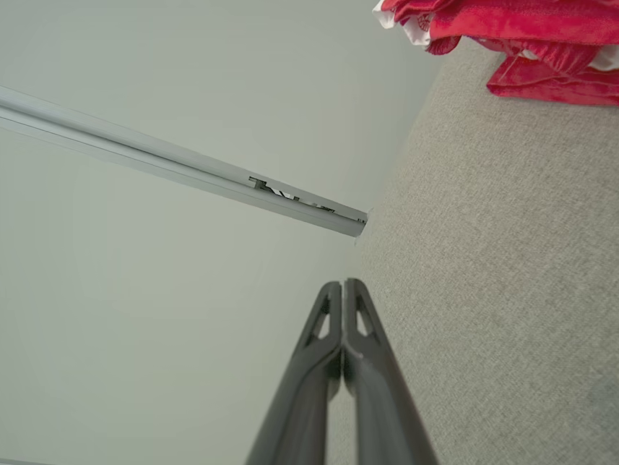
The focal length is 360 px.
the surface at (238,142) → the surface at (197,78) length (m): 0.130
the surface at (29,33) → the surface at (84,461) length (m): 1.057
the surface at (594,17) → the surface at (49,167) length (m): 0.854
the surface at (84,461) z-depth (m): 0.991
